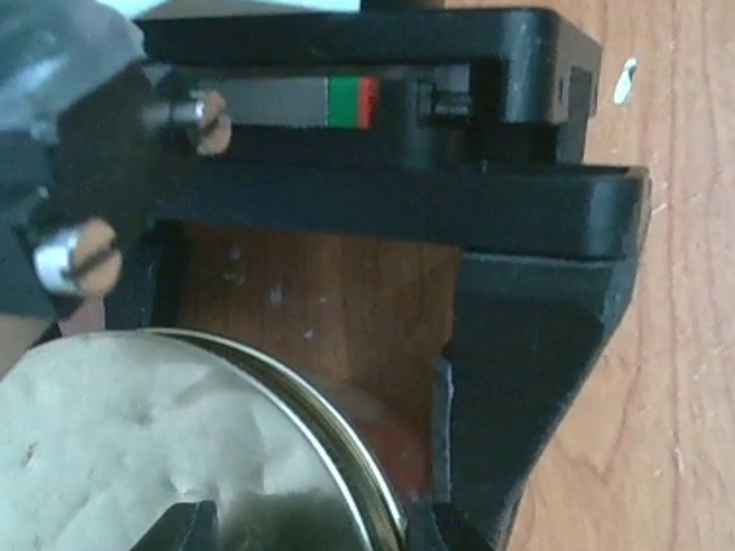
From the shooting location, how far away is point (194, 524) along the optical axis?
0.083m

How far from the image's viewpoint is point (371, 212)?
3.77 inches

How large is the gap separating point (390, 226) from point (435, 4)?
1.58 inches

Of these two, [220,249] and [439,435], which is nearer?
[439,435]

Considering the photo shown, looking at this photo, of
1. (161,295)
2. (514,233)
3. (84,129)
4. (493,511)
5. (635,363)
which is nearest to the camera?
(84,129)

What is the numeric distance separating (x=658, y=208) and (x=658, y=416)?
0.041 meters

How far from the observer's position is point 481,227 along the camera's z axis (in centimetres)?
9.0

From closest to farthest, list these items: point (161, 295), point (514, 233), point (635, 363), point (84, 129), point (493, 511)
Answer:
point (84, 129), point (514, 233), point (493, 511), point (635, 363), point (161, 295)

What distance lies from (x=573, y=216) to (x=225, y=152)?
4.6cm

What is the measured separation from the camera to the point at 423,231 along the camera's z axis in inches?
3.69

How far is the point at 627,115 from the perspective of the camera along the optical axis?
16.3cm

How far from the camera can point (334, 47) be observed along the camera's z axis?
0.313ft

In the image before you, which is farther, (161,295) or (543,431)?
(161,295)

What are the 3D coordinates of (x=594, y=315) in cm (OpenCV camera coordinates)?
(2.6, 0.5, 9.0)

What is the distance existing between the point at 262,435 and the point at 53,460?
3.2 cm

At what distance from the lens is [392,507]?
0.100 metres

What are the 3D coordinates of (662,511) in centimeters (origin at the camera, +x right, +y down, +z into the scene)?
(5.4, 4.4, 14.4)

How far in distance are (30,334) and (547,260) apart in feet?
0.186

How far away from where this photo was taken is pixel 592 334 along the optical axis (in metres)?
0.091

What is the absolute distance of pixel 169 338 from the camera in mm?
107

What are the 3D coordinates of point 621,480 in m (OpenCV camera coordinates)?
(0.048, 0.039, 0.147)

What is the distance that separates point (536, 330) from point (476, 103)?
2.9 centimetres

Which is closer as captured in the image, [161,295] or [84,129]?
[84,129]
